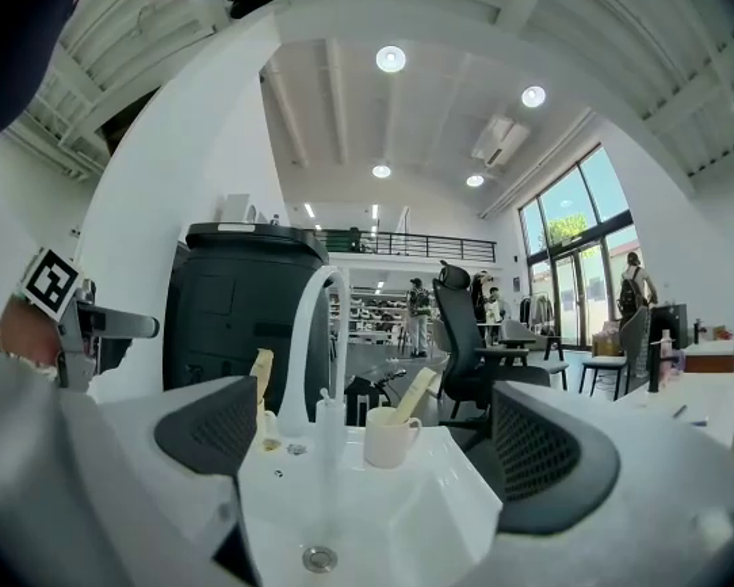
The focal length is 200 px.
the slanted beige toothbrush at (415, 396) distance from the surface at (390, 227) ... 6.31 metres
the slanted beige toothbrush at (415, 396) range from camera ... 0.36 metres
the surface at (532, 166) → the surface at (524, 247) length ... 2.35 metres
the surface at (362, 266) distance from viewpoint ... 5.87 metres
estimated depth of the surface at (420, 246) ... 6.05 metres
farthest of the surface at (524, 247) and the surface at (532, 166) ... The surface at (524, 247)
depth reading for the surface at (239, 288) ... 0.59 metres
